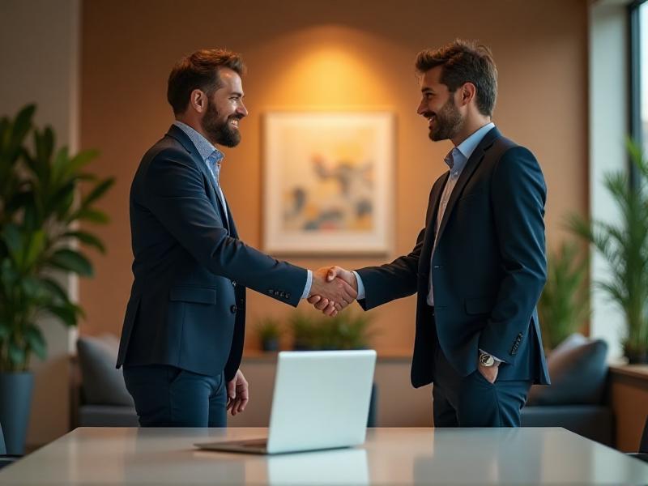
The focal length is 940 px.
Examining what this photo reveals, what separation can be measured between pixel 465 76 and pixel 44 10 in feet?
13.5

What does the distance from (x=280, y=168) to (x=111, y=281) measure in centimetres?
141

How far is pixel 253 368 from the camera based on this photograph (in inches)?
237

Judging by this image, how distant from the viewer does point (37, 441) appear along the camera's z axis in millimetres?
6105

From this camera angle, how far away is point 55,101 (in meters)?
6.25

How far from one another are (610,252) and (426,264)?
10.7ft

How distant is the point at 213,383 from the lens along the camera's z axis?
9.05 ft

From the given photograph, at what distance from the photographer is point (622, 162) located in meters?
6.38

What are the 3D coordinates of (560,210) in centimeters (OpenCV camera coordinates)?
(163, -23, 649)

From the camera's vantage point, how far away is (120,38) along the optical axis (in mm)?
6598

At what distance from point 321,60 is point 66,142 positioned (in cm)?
182

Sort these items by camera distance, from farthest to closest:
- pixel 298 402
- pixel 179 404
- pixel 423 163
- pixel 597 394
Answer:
1. pixel 423 163
2. pixel 597 394
3. pixel 179 404
4. pixel 298 402

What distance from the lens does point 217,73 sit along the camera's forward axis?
3094mm

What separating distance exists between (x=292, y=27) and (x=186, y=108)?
363 cm

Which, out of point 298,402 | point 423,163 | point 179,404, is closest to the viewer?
point 298,402

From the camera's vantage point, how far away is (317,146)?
21.4 ft

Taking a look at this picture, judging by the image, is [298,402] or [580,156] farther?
[580,156]

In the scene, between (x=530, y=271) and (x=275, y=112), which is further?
(x=275, y=112)

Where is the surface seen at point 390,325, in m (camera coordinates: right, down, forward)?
(0.46, 0.57, 6.50)

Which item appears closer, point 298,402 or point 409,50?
point 298,402

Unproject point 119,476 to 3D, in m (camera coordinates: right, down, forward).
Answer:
(-0.39, 0.45, 1.82)

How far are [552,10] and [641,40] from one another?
2.18 ft

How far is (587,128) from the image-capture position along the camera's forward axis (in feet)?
21.4
